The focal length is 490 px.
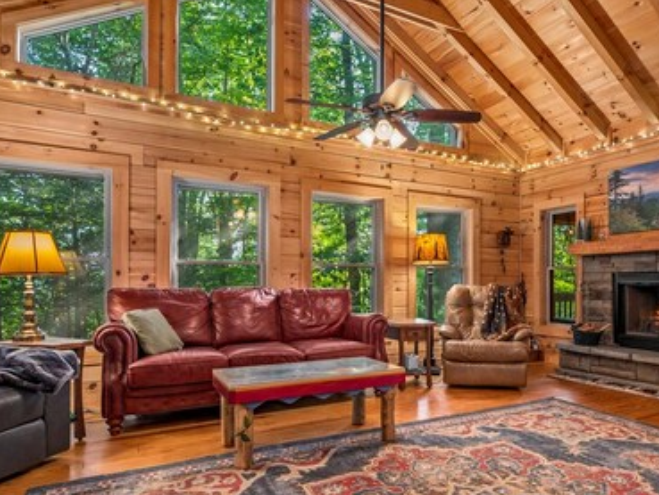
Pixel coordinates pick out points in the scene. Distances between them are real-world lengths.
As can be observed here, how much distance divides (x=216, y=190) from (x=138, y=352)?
78.5 inches

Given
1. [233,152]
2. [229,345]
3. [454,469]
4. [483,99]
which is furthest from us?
[483,99]

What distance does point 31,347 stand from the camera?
3.45 metres

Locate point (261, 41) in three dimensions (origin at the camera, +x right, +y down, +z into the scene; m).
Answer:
(-0.65, -2.14, 5.61)

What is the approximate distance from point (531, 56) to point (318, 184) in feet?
8.65

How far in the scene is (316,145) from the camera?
561cm

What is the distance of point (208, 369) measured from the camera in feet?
12.7

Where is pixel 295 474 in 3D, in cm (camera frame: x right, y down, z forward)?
(-17, 124, 263)

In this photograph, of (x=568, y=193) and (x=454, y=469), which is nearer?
(x=454, y=469)

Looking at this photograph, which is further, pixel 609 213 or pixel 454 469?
pixel 609 213

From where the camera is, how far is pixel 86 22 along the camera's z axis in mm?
4966

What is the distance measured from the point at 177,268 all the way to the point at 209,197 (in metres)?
0.79

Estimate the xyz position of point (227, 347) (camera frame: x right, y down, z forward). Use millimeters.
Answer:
(-834, 873, 4348)

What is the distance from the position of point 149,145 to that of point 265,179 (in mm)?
1077

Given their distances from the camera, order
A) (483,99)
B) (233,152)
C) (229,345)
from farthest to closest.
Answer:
(483,99) → (233,152) → (229,345)

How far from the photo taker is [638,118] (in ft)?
16.5

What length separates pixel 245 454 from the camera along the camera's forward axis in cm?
277

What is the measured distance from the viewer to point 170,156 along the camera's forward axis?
5.05 m

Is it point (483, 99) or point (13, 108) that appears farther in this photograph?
point (483, 99)

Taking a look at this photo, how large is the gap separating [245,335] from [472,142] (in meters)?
3.92

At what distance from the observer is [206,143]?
204 inches

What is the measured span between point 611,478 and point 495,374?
2.11m

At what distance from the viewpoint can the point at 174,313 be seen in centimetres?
446
